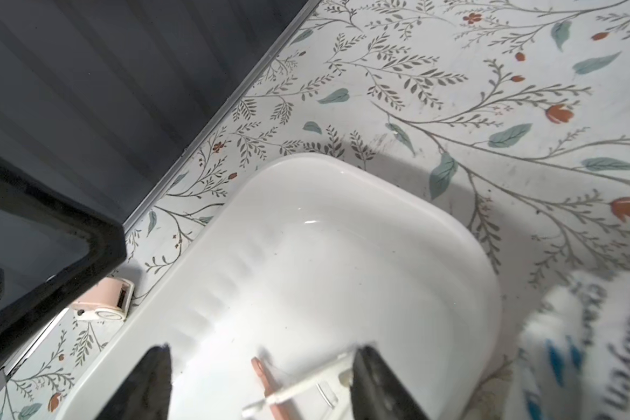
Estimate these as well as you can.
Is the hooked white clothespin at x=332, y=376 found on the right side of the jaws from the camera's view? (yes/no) Yes
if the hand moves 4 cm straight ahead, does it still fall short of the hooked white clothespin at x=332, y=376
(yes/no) Yes
